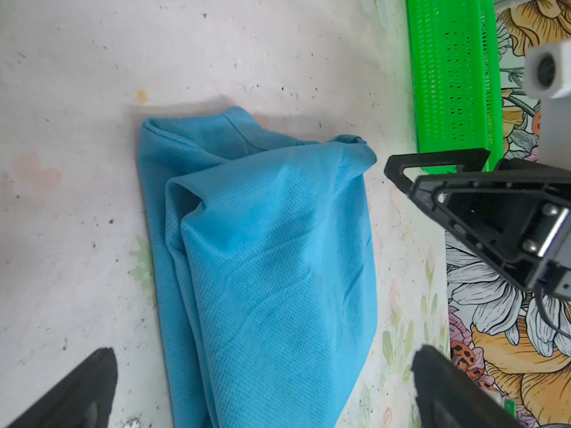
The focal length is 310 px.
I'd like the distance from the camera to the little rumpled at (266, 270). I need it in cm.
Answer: approximately 16.8 cm
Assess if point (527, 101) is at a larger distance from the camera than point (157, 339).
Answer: yep
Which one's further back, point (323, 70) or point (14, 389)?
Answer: point (323, 70)
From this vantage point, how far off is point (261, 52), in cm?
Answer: approximately 21.9 cm
